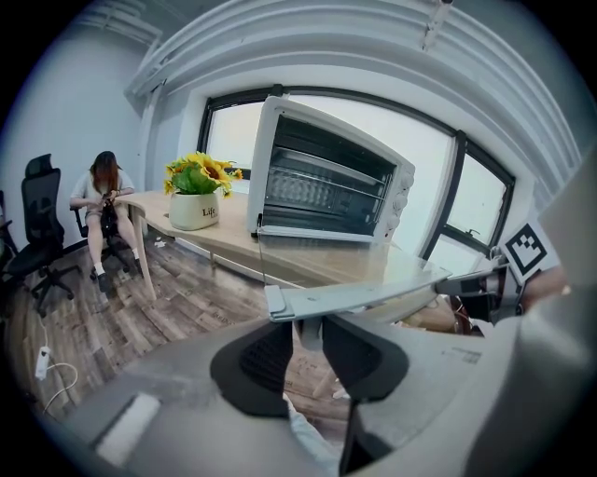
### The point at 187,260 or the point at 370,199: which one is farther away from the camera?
the point at 187,260

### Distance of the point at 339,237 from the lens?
around 33.1 cm

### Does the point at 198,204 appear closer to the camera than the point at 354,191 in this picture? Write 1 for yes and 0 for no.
1

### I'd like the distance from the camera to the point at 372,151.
around 26.9 cm

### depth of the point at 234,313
around 81.7 cm

